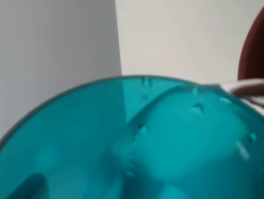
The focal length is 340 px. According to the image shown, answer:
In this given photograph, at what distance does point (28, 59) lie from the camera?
0.353 m

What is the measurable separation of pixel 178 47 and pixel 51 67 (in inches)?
5.85

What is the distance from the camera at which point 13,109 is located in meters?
0.341

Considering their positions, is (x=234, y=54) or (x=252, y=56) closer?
(x=252, y=56)

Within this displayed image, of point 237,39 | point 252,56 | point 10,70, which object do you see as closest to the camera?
point 252,56

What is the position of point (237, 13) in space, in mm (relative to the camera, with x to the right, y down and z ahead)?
(76, -62, 250)

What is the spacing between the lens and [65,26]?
38.0 cm

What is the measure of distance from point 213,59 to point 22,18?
0.663 feet

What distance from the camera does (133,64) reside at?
340mm

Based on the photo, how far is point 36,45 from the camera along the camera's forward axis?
14.10 inches

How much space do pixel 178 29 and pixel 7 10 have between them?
0.565 ft

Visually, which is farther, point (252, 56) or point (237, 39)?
point (237, 39)

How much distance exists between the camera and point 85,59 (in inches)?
15.42

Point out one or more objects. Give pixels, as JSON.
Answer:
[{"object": "teal cup", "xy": [139, 167]}]

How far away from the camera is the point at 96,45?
0.400 metres

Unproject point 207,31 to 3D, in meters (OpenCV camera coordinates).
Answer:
(0.059, -0.053, 0.270)

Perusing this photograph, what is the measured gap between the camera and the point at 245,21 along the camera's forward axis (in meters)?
0.244
